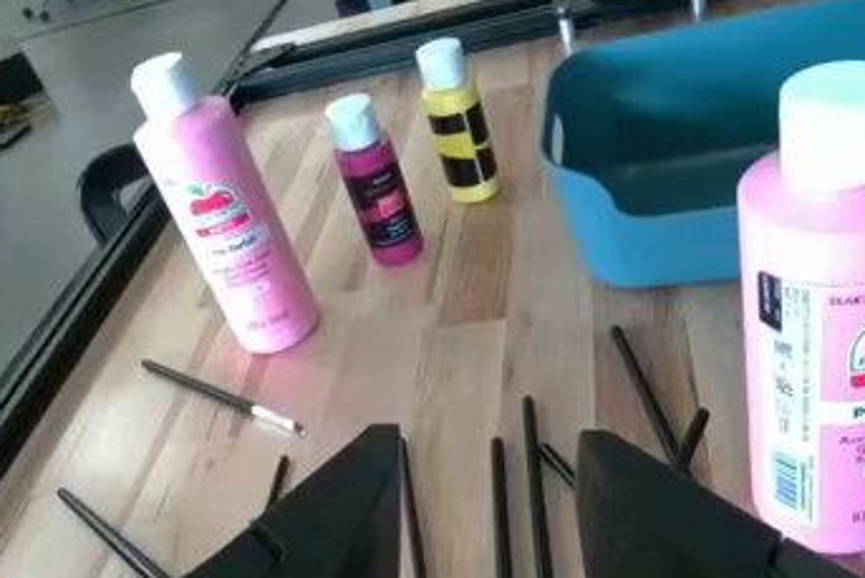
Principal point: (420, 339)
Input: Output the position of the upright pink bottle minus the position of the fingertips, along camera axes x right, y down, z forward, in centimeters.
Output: 10.0, -2.6, 10.4
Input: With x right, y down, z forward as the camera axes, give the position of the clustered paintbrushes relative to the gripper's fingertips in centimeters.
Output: 2.3, 6.3, 20.5
